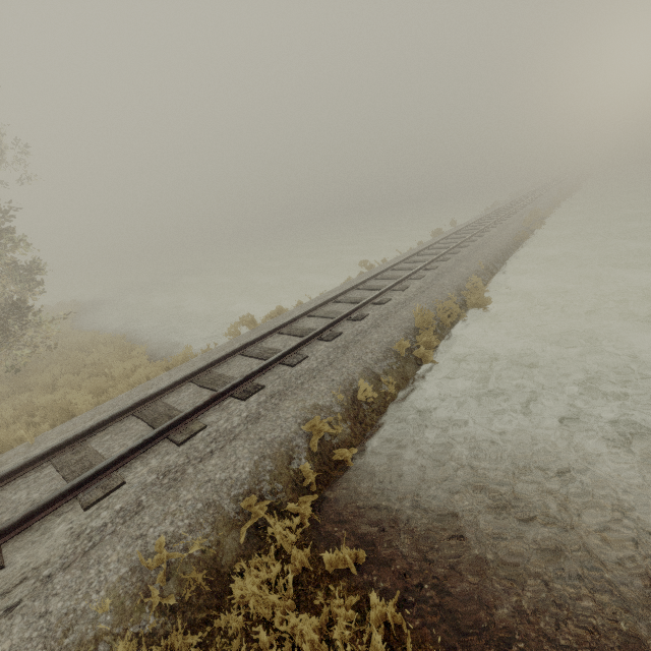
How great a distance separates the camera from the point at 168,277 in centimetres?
3312

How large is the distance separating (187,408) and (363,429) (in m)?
3.54

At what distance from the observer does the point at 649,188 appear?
1246 inches

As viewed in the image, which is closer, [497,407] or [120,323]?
[497,407]

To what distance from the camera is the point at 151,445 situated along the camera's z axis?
5500 mm

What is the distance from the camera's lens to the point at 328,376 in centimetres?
702

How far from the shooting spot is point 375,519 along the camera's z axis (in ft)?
14.4

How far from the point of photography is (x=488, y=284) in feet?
41.4

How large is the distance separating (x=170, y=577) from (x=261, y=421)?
2.56 m

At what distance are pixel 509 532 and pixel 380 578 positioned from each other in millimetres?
1658

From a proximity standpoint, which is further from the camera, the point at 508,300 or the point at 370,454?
the point at 508,300

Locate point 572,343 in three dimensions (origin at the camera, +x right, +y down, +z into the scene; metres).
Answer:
(6.14, 0.44, 8.10)

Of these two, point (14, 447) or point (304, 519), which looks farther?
point (14, 447)

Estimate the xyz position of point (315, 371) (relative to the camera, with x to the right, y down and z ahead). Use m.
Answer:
(-0.22, 1.03, 7.26)

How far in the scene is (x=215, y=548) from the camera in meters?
4.04

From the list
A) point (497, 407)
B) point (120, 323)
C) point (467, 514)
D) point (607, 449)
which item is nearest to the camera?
point (467, 514)

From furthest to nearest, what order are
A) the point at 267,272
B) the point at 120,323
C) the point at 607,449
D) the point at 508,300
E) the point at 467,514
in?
the point at 267,272
the point at 120,323
the point at 508,300
the point at 607,449
the point at 467,514

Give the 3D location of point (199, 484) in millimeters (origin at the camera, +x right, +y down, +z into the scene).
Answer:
(-1838, 2329, 4762)

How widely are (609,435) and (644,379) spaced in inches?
86.5

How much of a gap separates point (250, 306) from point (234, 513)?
13.3 metres

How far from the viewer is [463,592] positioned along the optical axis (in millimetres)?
3436

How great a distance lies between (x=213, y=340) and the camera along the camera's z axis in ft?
41.4
